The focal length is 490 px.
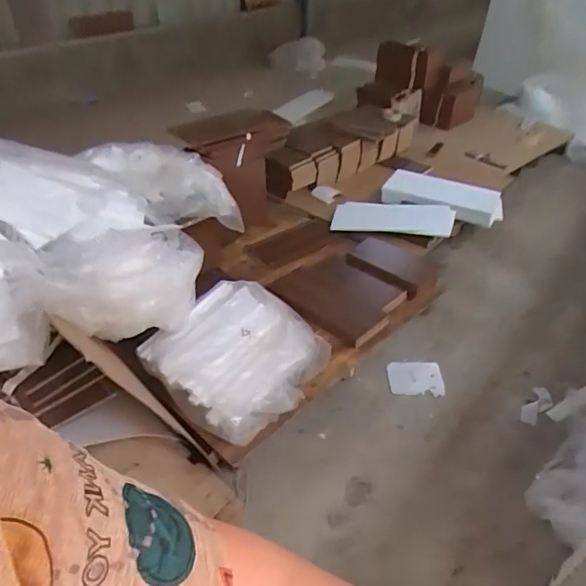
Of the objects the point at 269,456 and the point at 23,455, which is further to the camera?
the point at 269,456

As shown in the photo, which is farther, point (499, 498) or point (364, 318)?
point (364, 318)

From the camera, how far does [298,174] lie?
101.61 inches

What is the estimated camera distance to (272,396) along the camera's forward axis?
144.2 centimetres

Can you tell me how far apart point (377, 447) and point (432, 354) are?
1.809ft

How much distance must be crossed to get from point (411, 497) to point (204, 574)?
139.9 cm

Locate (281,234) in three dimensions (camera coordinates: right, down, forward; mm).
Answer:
(-57, -288, 2430)

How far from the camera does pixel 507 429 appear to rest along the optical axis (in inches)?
65.16

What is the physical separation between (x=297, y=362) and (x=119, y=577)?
4.489ft

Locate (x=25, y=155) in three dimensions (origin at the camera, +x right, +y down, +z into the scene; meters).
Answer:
(-0.756, -0.390, 1.386)

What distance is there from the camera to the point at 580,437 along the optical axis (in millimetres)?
1591

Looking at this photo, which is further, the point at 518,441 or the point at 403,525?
the point at 518,441

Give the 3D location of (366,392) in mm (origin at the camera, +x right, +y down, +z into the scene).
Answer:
(267, 358, 1773)

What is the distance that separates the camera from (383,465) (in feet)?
5.132

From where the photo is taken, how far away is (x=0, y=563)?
157 mm

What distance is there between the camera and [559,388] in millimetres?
1846

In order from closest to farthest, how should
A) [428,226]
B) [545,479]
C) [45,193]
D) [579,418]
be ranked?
[45,193], [545,479], [579,418], [428,226]

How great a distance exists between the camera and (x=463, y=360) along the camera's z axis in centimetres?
202.5

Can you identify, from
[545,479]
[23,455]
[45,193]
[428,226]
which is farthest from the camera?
[428,226]

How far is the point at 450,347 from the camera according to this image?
6.689 ft

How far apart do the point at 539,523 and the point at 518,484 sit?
0.129m

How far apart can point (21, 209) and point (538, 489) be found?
1.669 metres

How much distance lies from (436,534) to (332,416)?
467 millimetres
